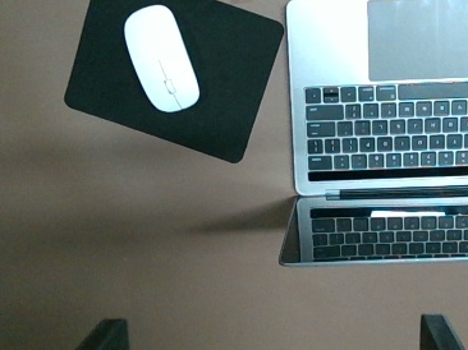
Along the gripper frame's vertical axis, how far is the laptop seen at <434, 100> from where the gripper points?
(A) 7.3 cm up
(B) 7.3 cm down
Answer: A
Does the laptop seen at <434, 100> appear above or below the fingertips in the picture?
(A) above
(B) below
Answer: A
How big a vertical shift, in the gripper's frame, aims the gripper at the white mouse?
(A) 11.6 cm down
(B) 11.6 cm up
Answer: B
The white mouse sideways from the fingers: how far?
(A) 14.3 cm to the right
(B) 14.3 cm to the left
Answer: B
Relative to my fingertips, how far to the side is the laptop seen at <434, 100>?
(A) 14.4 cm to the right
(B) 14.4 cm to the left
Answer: A
